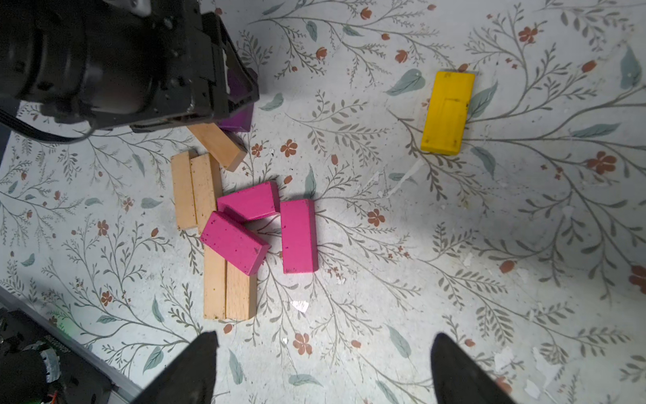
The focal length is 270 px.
- point 153,89 observed depth (millimetres): 155
- camera depth of the lone block located at 448,112 (millimetres): 212
- distance from camera to point 373,247 (millimetres): 234
- point 559,220 range from camera (millimetres): 195
- nearer item, the slanted block located at 222,146 vs point 351,269: point 351,269
- farther from lens, point 82,181 or point 383,203: point 82,181
- lens-to-point 112,373 distance (millimetres): 306
